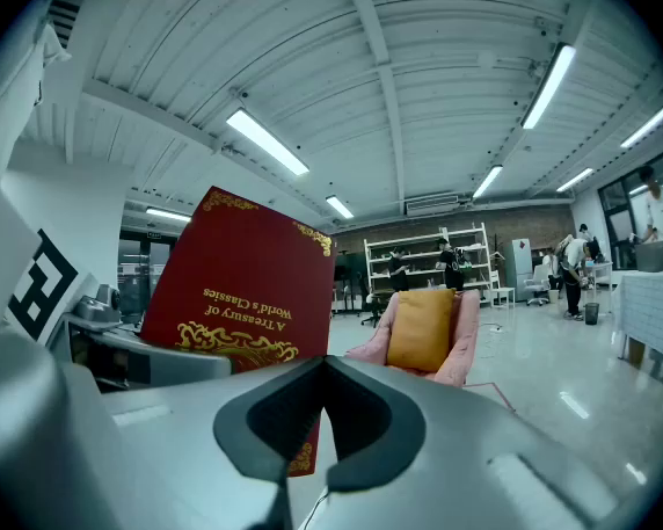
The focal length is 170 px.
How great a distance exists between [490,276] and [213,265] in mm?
5106

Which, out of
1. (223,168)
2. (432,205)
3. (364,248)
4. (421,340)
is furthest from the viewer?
(364,248)

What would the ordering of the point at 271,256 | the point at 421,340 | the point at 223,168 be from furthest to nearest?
the point at 223,168, the point at 421,340, the point at 271,256

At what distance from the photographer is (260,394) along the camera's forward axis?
0.193 ft

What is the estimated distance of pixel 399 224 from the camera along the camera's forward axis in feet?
15.76

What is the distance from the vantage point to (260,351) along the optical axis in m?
0.13

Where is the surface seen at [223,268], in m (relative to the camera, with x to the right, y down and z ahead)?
(-0.097, 0.002, 0.143)

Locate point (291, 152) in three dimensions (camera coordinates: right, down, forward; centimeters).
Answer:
(-46.4, -132.4, 184.6)

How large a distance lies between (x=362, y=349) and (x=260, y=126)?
207.3 centimetres

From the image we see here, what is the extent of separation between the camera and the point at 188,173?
2201 mm

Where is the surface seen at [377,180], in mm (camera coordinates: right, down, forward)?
(905, -1684, 3252)

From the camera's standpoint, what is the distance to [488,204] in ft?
11.88

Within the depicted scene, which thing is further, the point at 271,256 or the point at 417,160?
the point at 417,160

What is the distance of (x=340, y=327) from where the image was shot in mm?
3584

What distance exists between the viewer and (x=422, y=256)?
13.681 ft

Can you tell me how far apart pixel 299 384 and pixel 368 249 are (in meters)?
4.68

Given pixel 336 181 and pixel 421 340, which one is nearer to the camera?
pixel 421 340

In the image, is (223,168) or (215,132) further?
(223,168)

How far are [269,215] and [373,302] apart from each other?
342.5 centimetres

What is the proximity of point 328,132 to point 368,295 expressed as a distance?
2992 millimetres

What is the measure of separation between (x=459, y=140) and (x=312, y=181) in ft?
8.54

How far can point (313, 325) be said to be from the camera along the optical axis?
15.8 cm

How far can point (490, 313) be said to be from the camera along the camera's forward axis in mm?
2722
